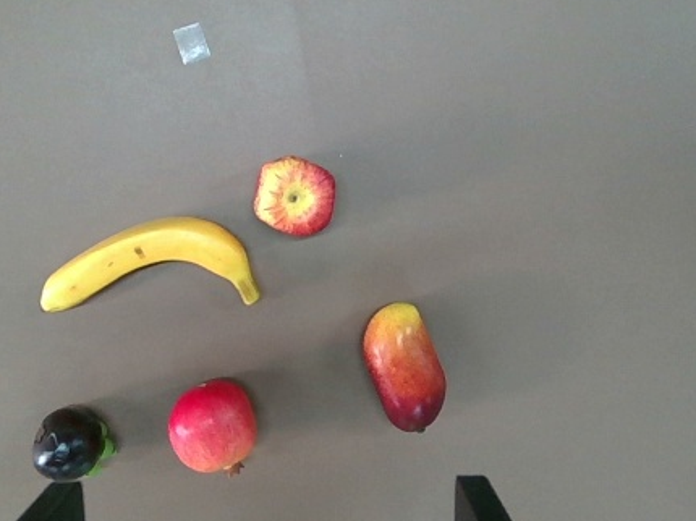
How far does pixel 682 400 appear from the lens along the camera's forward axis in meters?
0.657

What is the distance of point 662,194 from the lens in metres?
0.609

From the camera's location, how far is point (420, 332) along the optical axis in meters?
0.565

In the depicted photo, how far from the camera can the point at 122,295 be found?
1.840 ft

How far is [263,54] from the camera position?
0.536m

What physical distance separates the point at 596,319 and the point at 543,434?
0.128 meters

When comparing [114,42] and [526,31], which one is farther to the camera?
[526,31]

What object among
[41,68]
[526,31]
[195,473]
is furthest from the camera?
[195,473]

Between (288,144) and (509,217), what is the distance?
0.707 ft

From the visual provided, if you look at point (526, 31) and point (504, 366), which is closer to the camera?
point (526, 31)

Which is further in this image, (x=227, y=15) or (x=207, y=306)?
(x=207, y=306)

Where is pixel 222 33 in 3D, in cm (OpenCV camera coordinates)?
(-10.7, -19.4, 52.7)

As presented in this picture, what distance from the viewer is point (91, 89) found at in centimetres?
52.3

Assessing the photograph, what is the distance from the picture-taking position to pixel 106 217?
1.790 feet

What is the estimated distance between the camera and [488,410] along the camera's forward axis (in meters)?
0.631

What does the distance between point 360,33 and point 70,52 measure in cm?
24.8

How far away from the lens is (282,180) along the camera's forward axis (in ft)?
1.635

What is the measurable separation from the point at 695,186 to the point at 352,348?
1.186 feet

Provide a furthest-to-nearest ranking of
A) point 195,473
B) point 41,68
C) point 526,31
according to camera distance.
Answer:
point 195,473
point 526,31
point 41,68

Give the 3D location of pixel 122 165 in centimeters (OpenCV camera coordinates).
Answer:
(-19.8, -8.3, 53.8)

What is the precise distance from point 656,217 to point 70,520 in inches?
23.71

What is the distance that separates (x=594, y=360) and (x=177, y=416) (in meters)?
0.406

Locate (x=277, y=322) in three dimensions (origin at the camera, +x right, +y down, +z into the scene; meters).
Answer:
(-0.066, 0.058, 0.586)
